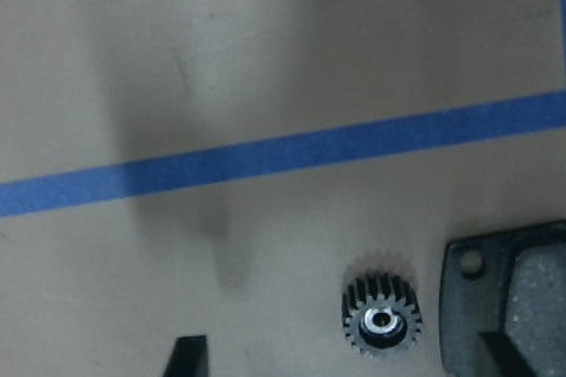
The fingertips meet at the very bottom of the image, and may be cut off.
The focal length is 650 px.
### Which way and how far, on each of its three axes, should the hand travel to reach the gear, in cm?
right 1.2, up 0.8 and forward 1.8

